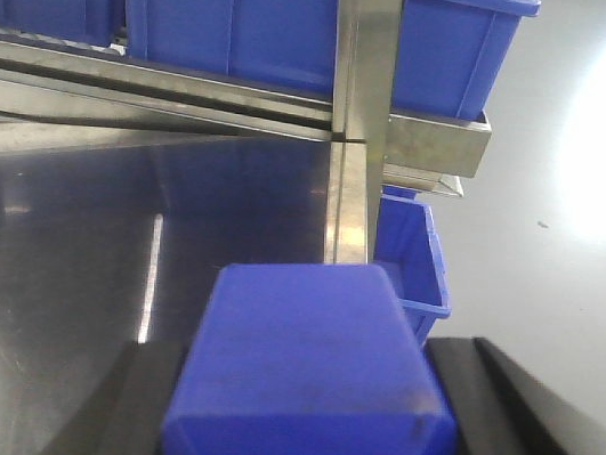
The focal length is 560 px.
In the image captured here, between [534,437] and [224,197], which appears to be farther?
[224,197]

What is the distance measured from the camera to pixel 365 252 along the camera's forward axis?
0.50 metres

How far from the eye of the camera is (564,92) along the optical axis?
2.72 meters

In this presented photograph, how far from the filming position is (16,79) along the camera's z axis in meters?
0.66

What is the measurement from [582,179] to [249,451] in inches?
87.48

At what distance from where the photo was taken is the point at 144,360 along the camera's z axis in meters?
0.10

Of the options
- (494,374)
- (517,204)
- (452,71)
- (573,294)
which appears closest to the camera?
(494,374)

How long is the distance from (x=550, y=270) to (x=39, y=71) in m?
1.41

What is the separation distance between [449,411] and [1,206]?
538mm

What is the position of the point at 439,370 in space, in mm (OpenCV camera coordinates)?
(23, 24, 96)

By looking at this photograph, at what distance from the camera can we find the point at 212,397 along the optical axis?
7.8cm

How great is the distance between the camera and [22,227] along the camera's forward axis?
50.4cm

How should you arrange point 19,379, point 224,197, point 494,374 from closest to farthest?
point 494,374, point 19,379, point 224,197

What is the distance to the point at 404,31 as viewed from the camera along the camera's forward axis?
66.4 centimetres

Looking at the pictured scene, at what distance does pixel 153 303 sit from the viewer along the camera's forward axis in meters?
0.43

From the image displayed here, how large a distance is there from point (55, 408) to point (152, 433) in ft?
1.03

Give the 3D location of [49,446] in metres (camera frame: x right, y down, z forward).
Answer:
(-0.036, 0.031, 0.081)

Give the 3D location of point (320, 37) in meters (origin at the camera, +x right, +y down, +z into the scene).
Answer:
(0.020, -0.228, 0.674)

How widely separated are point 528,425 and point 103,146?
621 millimetres

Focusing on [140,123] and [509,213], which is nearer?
[140,123]

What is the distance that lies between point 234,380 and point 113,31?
0.76m

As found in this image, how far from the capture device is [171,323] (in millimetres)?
418

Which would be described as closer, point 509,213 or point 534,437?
point 534,437
